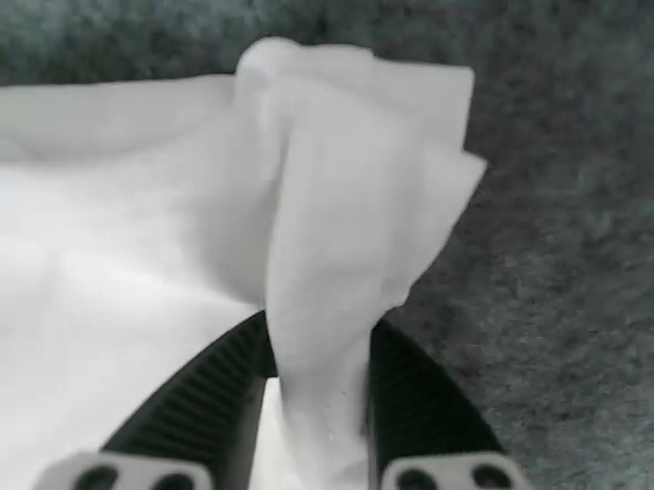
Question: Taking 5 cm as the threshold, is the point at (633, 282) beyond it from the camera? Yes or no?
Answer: Yes

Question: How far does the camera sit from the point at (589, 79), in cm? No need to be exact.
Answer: The depth is 9 cm.

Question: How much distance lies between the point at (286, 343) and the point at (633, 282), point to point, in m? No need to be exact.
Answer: Somewhere around 0.09 m.

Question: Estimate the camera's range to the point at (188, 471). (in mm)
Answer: Estimated at 73 mm.

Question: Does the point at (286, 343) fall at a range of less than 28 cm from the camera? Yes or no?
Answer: Yes

